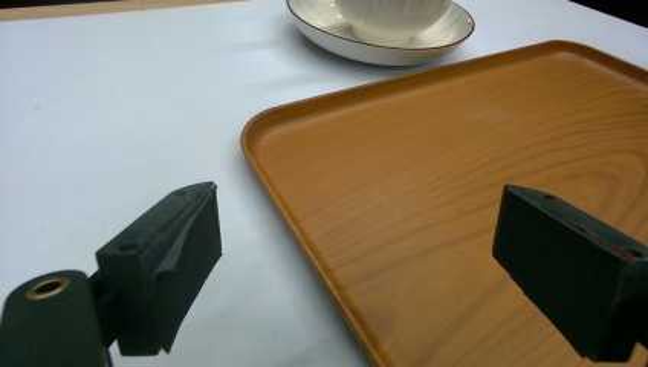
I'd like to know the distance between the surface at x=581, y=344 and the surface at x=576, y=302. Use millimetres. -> 9 millimetres
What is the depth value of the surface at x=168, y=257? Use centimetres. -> 6.9 centimetres
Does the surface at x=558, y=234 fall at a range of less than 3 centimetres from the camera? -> no
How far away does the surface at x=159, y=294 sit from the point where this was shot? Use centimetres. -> 6.6 centimetres
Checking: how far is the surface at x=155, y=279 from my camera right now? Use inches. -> 2.5 inches
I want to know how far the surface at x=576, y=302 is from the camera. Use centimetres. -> 6.6 centimetres
